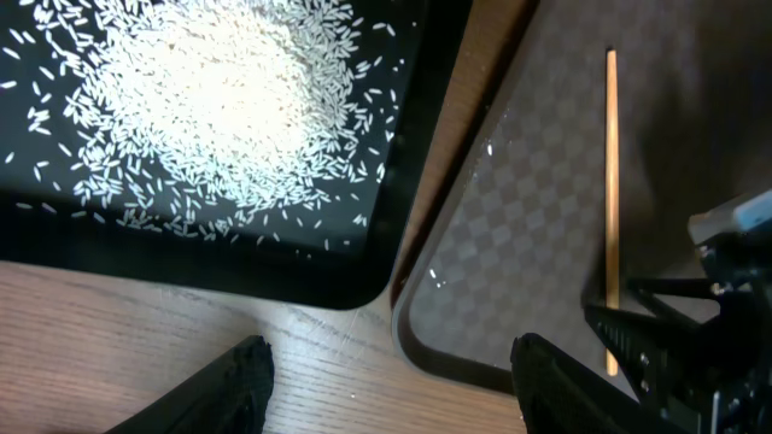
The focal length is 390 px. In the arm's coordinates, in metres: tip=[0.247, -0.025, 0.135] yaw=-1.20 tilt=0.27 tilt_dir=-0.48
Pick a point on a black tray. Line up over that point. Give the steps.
Black tray: pixel (339, 279)
Going straight down, the gripper lands at: (337, 209)
Error right in the picture: about 0.000 m
Error up in the picture: about -0.042 m
Picture right, in the arm's axes = (cos(yaw), sin(yaw)) = (cos(-1.20), sin(-1.20)) = (0.362, -0.932)
Picture up, in the arm's axes = (-sin(yaw), cos(yaw)) = (0.932, 0.362)
Move = error right * picture right + error up * picture up = 0.000 * (0.362, -0.932) + (-0.042) * (0.932, 0.362) = (-0.039, -0.015) m
New position = tip + move = (0.247, -0.025) + (-0.039, -0.015) = (0.208, -0.040) m
Distance to move = sqrt((-0.039)^2 + (-0.015)^2) = 0.042 m
Lined up to begin with (within 0.02 m)? 0.042 >= 0.02, so no
